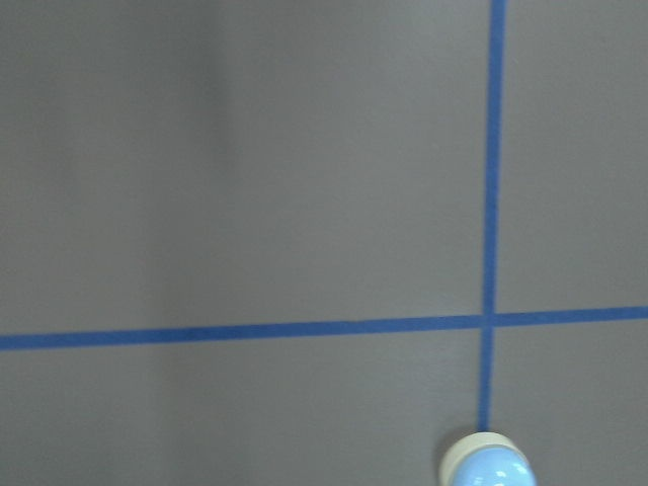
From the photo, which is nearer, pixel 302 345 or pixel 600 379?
pixel 302 345

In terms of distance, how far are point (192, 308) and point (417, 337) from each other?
15.8 cm

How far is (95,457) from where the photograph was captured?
0.324 metres

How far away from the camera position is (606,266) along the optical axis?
0.342 meters

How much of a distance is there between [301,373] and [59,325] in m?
0.163

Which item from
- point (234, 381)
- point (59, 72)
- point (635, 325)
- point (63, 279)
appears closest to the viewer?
point (59, 72)

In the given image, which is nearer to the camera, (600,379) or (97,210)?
(97,210)

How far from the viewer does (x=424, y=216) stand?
320 millimetres

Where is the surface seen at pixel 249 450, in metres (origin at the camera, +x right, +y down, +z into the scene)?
(-0.053, 0.147, 0.337)

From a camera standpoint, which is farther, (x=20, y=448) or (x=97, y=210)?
(x=20, y=448)

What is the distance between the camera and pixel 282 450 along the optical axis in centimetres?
34.0

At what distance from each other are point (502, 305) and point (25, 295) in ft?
1.059

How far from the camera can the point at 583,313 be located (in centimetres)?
34.8

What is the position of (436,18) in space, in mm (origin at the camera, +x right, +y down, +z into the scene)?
(71, -143, 297)

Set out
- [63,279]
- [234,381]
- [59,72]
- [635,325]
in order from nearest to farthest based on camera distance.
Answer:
1. [59,72]
2. [63,279]
3. [234,381]
4. [635,325]

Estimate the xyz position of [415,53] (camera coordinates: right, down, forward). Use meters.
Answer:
(0.058, -0.123, 0.300)

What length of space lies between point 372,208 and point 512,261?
4.33 inches

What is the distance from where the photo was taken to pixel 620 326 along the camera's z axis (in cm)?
35.4

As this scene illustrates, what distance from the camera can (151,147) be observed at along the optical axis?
0.292 m

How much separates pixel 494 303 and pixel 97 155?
284mm

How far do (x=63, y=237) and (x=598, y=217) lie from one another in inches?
14.27

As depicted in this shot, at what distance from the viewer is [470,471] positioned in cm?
33.9

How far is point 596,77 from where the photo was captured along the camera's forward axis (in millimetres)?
314
